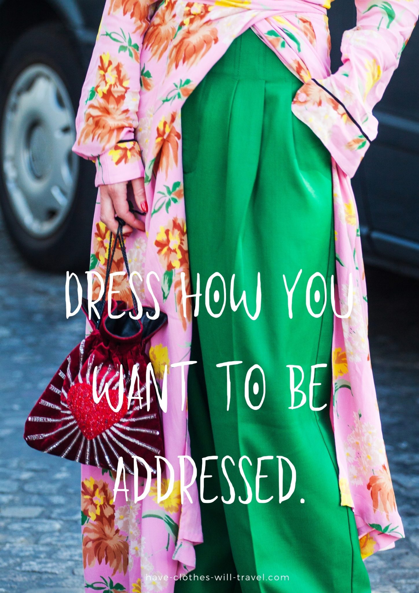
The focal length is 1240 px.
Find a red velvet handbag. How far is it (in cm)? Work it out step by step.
Pixel: (75, 390)
Opposite edges: (86, 463), (121, 221)
Size in the image = sqrt((121 - 86)^2 + (463 - 221)^2) = 245 px
True size ≈ 39.5 cm
Depth = focal length * true size / size in the image = 1240 * 39.5 / 245 = 199.9 cm
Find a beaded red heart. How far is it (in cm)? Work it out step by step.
Pixel: (93, 410)
Opposite edges: (67, 397), (118, 421)
Size in the image = sqrt((118 - 67)^2 + (421 - 397)^2) = 56 px
True size ≈ 9.0 cm
Depth = focal length * true size / size in the image = 1240 * 9.0 / 56 = 199.3 cm
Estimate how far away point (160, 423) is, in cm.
201.2
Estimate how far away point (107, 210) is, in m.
2.06
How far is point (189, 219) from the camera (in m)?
2.00
